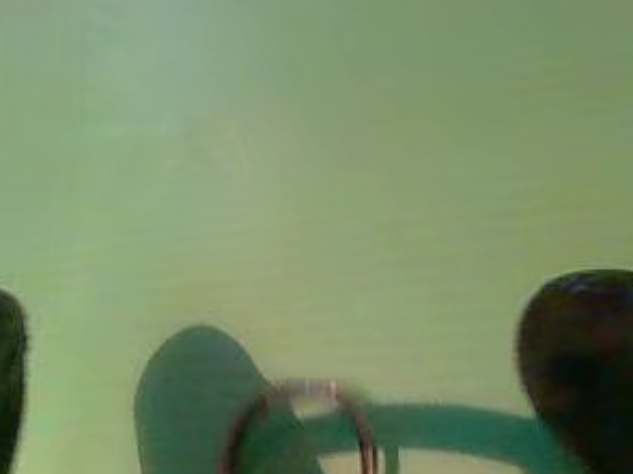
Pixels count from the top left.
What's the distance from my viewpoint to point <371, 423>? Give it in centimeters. 11.3 centimeters.
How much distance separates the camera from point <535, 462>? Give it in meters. 0.106 meters.
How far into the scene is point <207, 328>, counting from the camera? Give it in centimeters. 12.7 centimeters.
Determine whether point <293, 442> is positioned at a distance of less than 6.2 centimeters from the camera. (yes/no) No.
